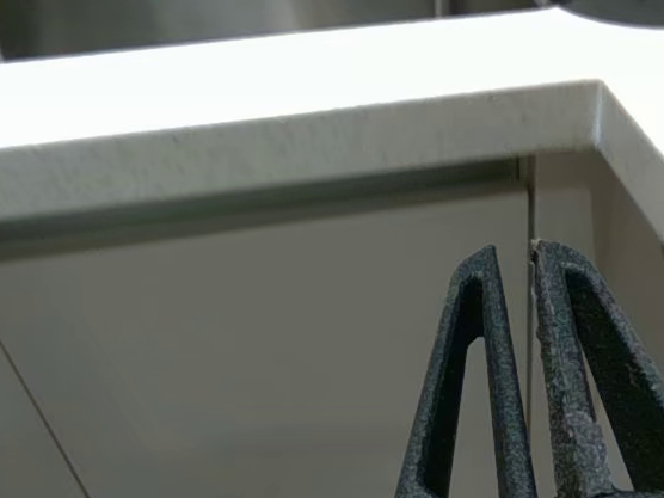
| lens-to-spot at pixel column 352, row 65 distance | 0.415 m |
| the spot at pixel column 262, row 209 depth estimate | 0.421 m |
| depth at the spot at pixel column 655, row 83 | 0.360 m |
| the spot at pixel column 243, row 87 observed depth | 0.409 m |
